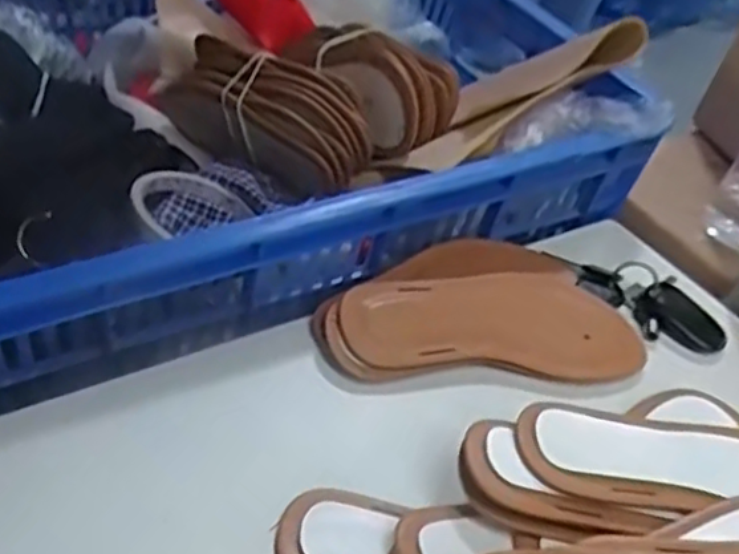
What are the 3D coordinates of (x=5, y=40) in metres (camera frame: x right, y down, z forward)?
(-0.286, -0.185, 0.602)

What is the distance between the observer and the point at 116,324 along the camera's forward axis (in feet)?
1.433

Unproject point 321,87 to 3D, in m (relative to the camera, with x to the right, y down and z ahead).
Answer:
(-0.035, -0.129, 0.555)

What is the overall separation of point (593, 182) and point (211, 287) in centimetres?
30.4

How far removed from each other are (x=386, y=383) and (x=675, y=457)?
151 mm

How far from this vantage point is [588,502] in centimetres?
37.7

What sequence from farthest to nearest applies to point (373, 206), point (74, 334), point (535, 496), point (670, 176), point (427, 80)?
1. point (670, 176)
2. point (427, 80)
3. point (373, 206)
4. point (74, 334)
5. point (535, 496)

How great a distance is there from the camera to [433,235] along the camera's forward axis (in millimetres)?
565

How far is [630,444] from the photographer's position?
40.0 cm

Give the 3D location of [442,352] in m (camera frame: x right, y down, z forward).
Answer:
(0.042, 0.046, 0.471)

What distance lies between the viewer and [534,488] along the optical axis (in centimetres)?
37.6

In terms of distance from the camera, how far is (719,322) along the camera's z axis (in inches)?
21.78

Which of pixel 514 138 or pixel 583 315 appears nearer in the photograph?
pixel 583 315

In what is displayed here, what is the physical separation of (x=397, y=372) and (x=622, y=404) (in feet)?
0.441

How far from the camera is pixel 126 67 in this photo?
0.669 metres

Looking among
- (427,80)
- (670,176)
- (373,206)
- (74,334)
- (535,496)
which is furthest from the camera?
(670,176)

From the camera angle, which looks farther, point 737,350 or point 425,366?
point 737,350

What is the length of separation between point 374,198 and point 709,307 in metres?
0.244

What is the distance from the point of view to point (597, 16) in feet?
7.700

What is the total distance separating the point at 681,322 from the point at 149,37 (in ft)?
1.520

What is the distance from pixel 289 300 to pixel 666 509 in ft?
0.834

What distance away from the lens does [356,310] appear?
46.8cm

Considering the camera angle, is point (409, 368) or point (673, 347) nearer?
point (409, 368)
